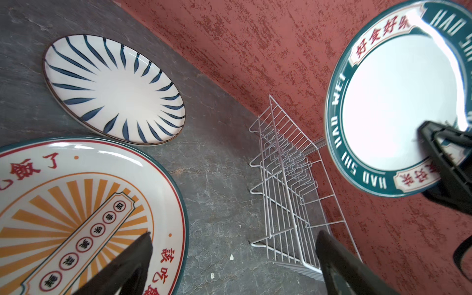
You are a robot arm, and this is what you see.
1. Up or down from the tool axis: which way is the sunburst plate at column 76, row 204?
down
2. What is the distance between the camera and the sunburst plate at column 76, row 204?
17 centimeters
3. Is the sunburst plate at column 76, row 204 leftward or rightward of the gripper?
left
